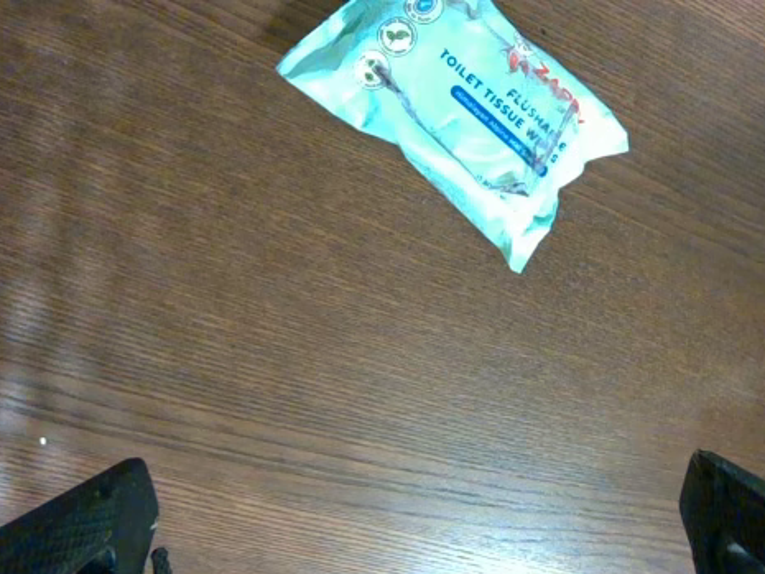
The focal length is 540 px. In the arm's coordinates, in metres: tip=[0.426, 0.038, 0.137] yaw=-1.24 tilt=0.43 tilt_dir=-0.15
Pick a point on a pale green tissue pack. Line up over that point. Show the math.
Pale green tissue pack: at (423, 68)
Where the gripper would land: (354, 346)
Gap right in the picture ~ 0.023 m
Gap up in the picture ~ 0.110 m
Picture right, in the arm's axes = (cos(yaw), sin(yaw)) = (cos(-1.24), sin(-1.24)) = (0.325, -0.946)
Picture up, in the arm's axes = (-sin(yaw), cos(yaw)) = (0.946, 0.325)
Move = gap right * picture right + gap up * picture up = 0.023 * (0.325, -0.946) + 0.110 * (0.946, 0.325) = (0.112, 0.014) m
Target = tip + move = (0.426, 0.038) + (0.112, 0.014) = (0.538, 0.052) m
Length of the move = sqrt(0.112**2 + 0.014**2) = 0.113 m
Lined up before moving (within 0.02 m)? 0.113 >= 0.02, so no
